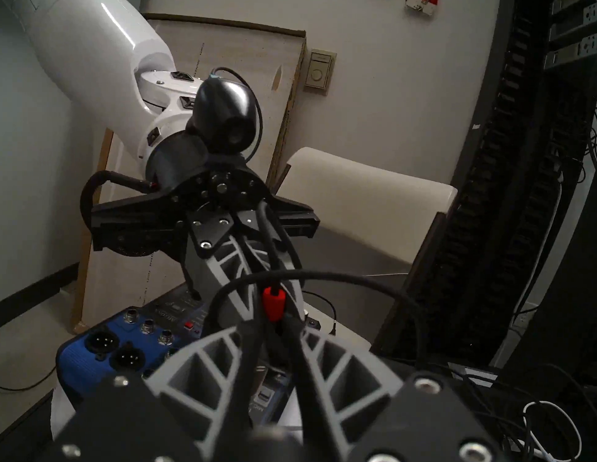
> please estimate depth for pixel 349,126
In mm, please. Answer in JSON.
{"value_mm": 1042}
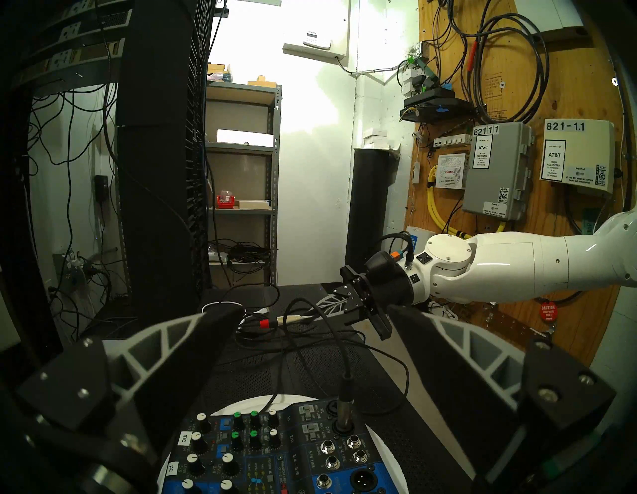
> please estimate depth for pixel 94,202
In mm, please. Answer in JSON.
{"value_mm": 1394}
